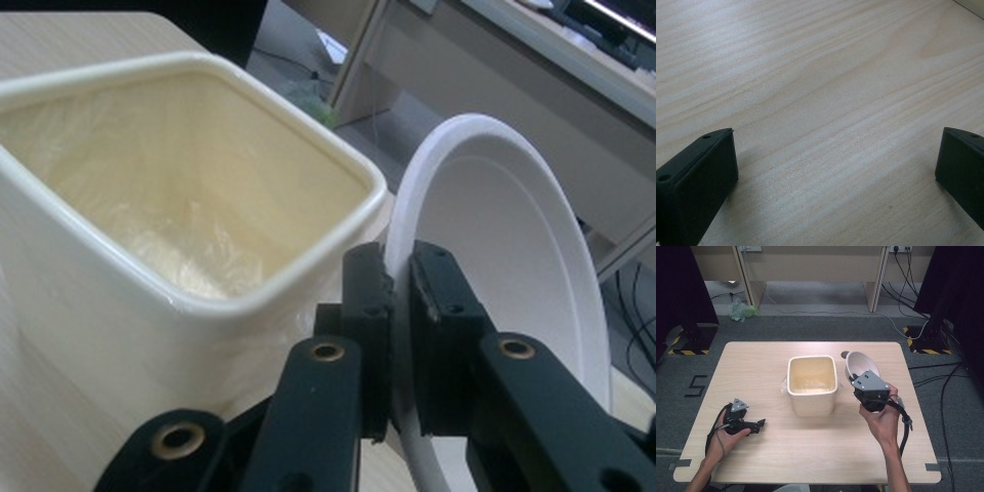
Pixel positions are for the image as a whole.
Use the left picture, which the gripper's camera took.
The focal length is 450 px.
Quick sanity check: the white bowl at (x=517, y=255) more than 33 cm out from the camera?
No.

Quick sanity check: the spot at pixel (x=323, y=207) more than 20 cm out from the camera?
Yes.

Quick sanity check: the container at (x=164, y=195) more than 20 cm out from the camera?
Yes.

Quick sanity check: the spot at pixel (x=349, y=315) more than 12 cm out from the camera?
No.

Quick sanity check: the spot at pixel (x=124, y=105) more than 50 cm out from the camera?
No.

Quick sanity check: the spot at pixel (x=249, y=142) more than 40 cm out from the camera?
No.

